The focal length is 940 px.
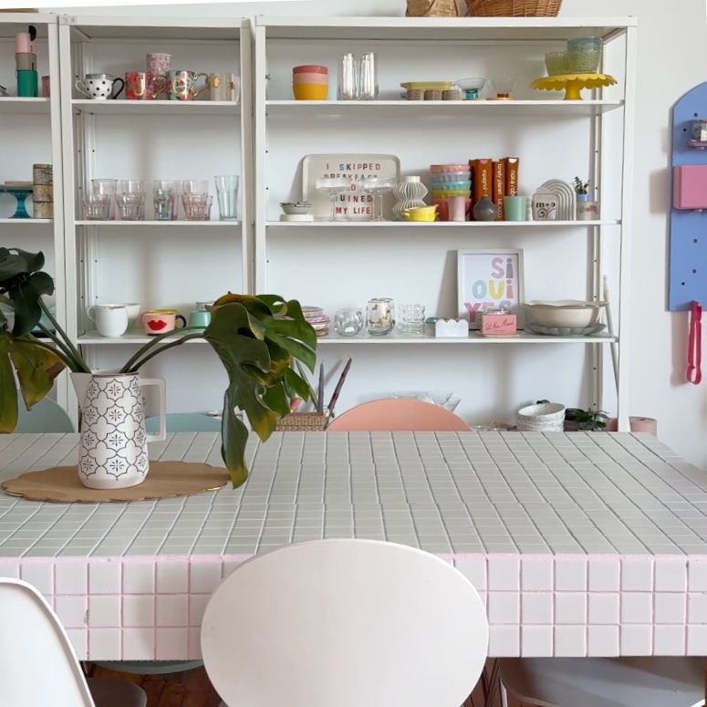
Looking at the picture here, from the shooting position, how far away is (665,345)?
3.46 m

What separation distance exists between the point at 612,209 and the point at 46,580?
265 centimetres

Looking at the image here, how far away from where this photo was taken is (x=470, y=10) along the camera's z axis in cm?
313

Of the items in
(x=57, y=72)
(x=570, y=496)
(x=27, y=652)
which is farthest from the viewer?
(x=57, y=72)

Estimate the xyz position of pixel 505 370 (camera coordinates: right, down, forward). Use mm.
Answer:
(566, 64, 3480)

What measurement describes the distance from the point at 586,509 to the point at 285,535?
19.7 inches

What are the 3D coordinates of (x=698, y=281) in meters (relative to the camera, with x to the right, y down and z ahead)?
(1.25, -0.26, 3.39)

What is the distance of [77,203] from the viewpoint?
3.14 m

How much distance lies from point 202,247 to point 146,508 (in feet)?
6.40

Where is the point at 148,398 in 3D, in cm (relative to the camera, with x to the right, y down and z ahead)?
(-75, 16, 341)

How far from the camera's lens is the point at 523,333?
10.8ft

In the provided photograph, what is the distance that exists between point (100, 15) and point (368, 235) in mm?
1200

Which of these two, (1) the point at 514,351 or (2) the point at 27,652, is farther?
(1) the point at 514,351

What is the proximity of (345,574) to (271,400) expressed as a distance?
623 mm

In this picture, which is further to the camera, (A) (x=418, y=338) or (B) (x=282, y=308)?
(A) (x=418, y=338)

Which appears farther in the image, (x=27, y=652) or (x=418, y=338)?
(x=418, y=338)

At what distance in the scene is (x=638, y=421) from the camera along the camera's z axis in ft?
10.8

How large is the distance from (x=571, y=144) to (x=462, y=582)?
2564 millimetres

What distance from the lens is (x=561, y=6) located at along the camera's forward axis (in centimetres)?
329

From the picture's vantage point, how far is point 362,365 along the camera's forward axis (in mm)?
3463

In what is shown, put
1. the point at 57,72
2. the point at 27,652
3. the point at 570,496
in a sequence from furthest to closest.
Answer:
the point at 57,72, the point at 570,496, the point at 27,652

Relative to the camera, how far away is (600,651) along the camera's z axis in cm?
129

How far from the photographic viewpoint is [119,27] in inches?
119
